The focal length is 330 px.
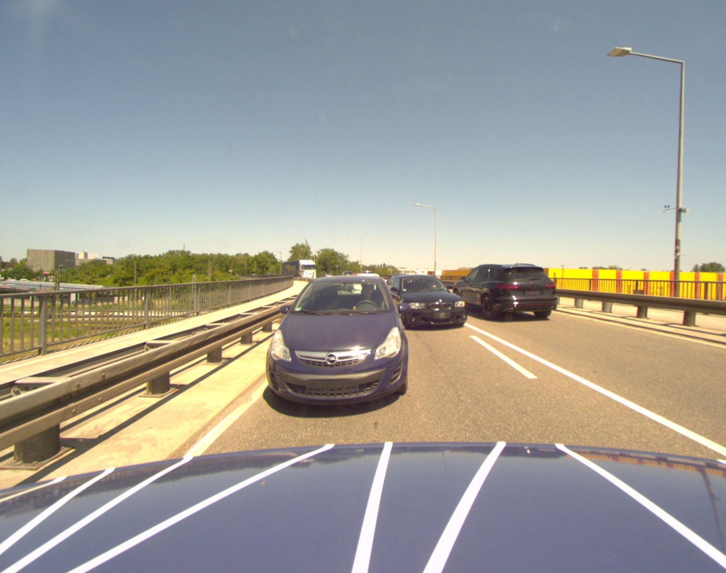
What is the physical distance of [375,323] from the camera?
4394mm

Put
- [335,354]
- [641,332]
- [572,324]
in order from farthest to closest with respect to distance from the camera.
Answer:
[572,324], [641,332], [335,354]

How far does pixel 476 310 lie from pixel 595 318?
11.7ft

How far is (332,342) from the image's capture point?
382 cm

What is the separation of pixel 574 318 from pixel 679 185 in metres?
5.86

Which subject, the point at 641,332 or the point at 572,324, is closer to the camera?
the point at 641,332

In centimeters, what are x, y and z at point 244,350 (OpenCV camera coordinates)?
(-220, 120, 656)

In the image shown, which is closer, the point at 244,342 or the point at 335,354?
the point at 335,354

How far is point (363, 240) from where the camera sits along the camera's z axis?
65.1m

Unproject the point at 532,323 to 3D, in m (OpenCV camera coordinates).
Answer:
(5.06, 1.10, 9.54)

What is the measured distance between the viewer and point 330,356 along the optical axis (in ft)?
11.7

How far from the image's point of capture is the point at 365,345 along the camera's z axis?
376 cm

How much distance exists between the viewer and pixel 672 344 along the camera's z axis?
6.41m

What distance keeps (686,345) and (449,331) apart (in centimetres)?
500

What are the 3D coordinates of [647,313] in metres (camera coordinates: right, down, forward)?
(7.76, 0.75, 8.47)

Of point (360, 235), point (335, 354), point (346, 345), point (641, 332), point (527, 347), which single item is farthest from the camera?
point (360, 235)

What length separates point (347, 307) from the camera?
651cm

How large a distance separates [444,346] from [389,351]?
371cm

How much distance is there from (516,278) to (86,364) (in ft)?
30.1

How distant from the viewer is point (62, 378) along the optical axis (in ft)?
16.7

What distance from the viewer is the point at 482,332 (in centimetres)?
851

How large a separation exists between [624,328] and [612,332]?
1.56 ft

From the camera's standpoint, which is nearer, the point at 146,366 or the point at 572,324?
the point at 146,366
